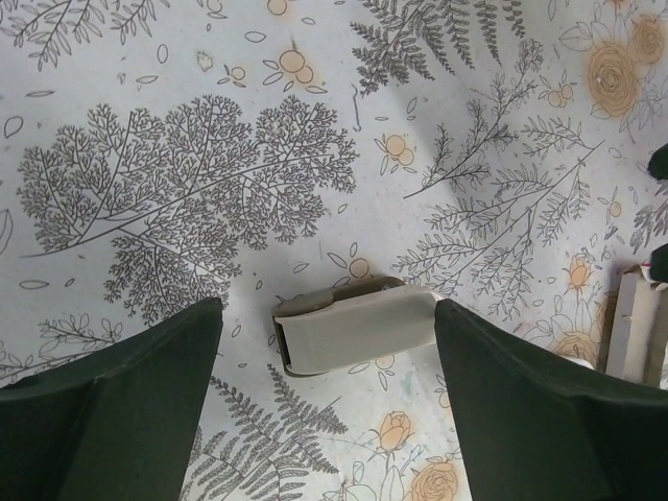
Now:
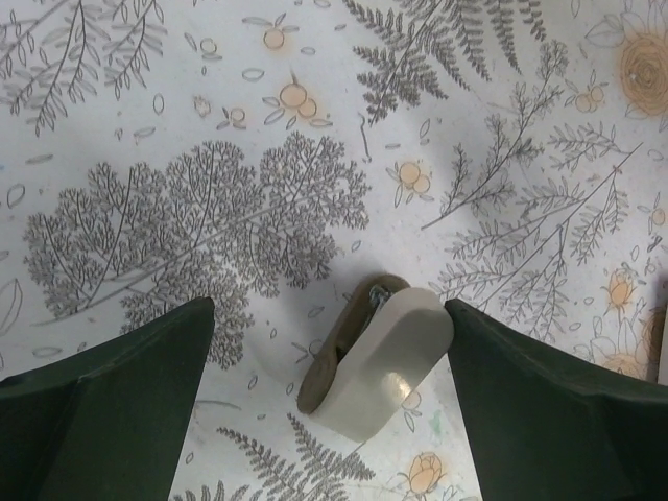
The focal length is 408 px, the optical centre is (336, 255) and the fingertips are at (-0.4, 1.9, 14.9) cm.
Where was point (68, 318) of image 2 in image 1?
[58, 253]
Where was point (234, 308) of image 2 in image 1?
[223, 257]
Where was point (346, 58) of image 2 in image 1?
[343, 32]
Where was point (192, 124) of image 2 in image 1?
[194, 77]
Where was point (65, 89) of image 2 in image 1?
[70, 28]
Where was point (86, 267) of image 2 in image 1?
[79, 204]
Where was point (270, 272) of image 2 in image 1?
[260, 226]
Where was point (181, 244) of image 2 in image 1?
[175, 191]
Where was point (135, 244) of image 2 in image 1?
[130, 186]
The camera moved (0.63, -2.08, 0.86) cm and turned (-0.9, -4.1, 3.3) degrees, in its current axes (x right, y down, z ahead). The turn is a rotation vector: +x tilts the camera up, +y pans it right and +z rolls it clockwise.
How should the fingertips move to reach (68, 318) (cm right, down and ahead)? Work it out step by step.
In image 1: (58, 253)
Lens distortion: small
Corrected for the turn = (58, 253) rotated by (0.9, 4.1, -3.3) degrees = (99, 261)
Parallax in y = 261 - 318 = -57 px
Pixels from centre = 261 - 255 = 6 px
Depth = (focal length · move down - pixels from centre · move ahead) / parallax = (408 · (-2.08) - 6 · 0.86) / (-57) = (-848.64 - 5.16) / (-57) = -853.8 / (-57) = 15.0 cm
Right of the camera = (x - centre x) · depth / focal length = (68 - 336) · 15.0 / 408 = -9.9 cm
Down from the camera = (y - centre y) · depth / focal length = (318 - 255) · 15.0 / 408 = 2.3 cm
Offset = (right, down, depth) - fingertips = (-9.9, 2.3, 15.0) - (-0.4, 1.9, 14.9) = (-9.5, 0.4, 0.1) cm
Between the fingers? no
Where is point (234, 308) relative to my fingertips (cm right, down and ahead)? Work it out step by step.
In image 1: (223, 257)
Lens distortion: small
Corrected for the turn = (223, 257) rotated by (0.9, 4.1, -3.3) degrees = (254, 256)
Parallax in y = 256 - 308 = -52 px
Pixels from centre = 256 - 255 = 1 px
Depth = (focal length · move down - pixels from centre · move ahead) / parallax = (408 · (-2.08) - 1 · 0.86) / (-52) = (-848.64 - 0.86) / (-52) = -849.5 / (-52) = 16.3 cm
Right of the camera = (x - centre x) · depth / focal length = (234 - 336) · 16.3 / 408 = -4.1 cm
Down from the camera = (y - centre y) · depth / focal length = (308 - 255) · 16.3 / 408 = 2.1 cm
Offset = (right, down, depth) - fingertips = (-4.1, 2.1, 16.3) - (-0.4, 1.9, 14.9) = (-3.7, 0.2, 1.4) cm
Between the fingers? maybe
